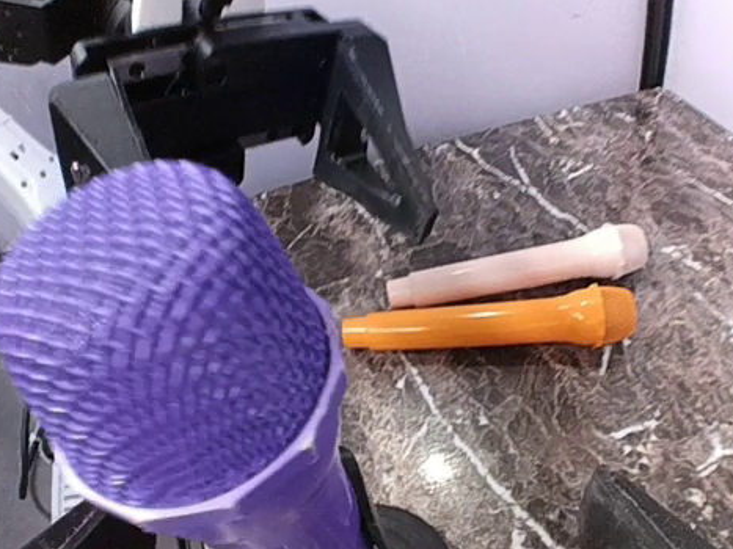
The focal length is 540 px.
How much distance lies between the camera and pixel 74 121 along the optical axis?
0.132m

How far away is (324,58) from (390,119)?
0.040 metres

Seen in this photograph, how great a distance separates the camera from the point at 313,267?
52.4cm

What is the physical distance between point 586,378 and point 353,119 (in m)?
0.295

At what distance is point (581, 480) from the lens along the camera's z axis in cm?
33.4

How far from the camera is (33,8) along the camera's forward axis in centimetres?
20.6

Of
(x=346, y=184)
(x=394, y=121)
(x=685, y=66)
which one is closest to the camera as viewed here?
(x=394, y=121)

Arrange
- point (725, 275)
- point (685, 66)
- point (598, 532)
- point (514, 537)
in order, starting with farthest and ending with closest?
1. point (685, 66)
2. point (725, 275)
3. point (514, 537)
4. point (598, 532)

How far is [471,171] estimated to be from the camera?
59.8 centimetres

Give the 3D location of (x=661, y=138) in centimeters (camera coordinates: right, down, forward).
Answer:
(37.5, -16.7, 59.6)

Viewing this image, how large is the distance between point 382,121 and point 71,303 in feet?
0.448

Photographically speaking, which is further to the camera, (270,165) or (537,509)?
(270,165)

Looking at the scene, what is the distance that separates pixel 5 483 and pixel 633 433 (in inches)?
20.21

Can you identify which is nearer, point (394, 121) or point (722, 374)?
point (394, 121)

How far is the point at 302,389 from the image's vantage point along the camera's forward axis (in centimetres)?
6.8

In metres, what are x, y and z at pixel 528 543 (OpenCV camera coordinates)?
(0.104, 0.176, 0.310)

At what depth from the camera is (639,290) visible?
44.0 cm

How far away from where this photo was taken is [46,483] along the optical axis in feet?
1.230

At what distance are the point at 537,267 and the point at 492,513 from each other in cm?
20.7

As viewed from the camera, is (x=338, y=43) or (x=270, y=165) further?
(x=270, y=165)

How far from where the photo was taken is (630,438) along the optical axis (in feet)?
1.141

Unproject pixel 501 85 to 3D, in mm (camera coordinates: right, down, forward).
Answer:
(183, -254, 681)

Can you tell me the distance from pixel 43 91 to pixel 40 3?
37.8 centimetres
